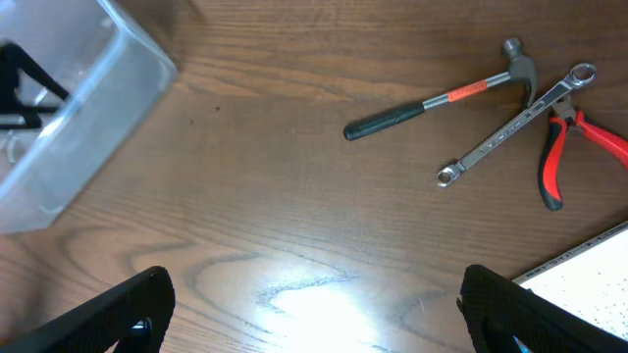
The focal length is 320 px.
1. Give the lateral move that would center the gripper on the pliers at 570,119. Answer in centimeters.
22.6 right
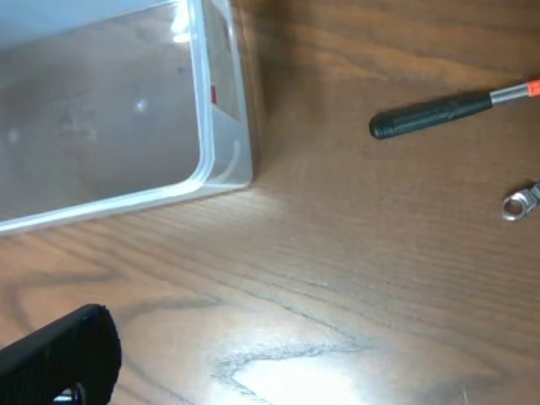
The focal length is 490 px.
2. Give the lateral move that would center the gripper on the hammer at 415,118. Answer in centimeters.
5.3 right
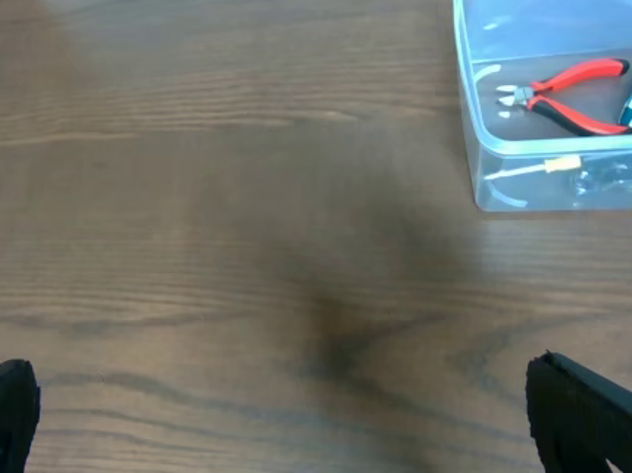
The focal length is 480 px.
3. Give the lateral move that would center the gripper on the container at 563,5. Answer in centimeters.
21.9 right
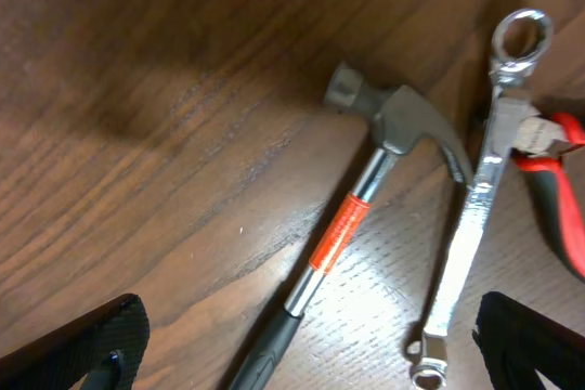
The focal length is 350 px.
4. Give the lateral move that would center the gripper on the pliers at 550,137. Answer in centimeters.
9.1 right
